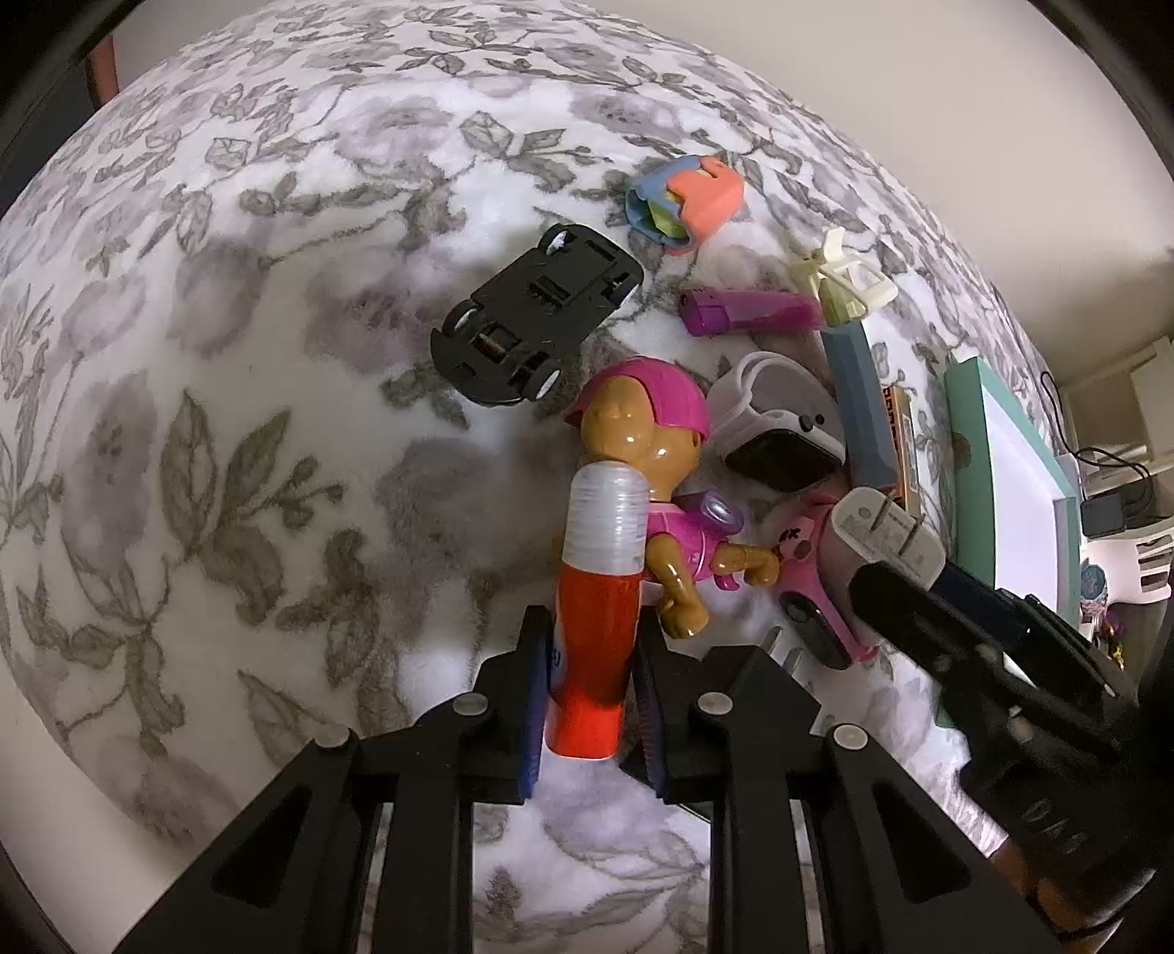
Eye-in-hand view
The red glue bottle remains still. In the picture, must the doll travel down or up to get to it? Down
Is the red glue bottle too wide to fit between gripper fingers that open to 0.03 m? No
